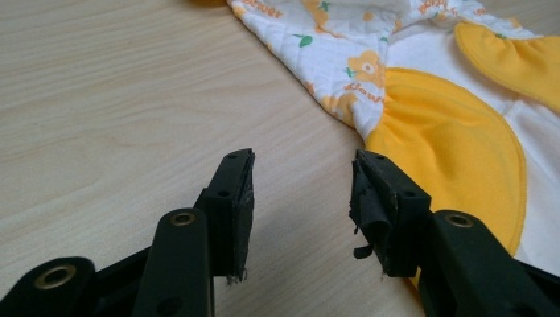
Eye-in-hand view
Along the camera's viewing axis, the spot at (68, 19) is 181 mm out.
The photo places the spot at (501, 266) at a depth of 54 mm.
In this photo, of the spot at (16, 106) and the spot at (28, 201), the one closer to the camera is the spot at (28, 201).
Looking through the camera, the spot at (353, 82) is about 169 mm away.
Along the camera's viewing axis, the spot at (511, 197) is 133 mm out.
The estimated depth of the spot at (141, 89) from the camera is 157 mm.
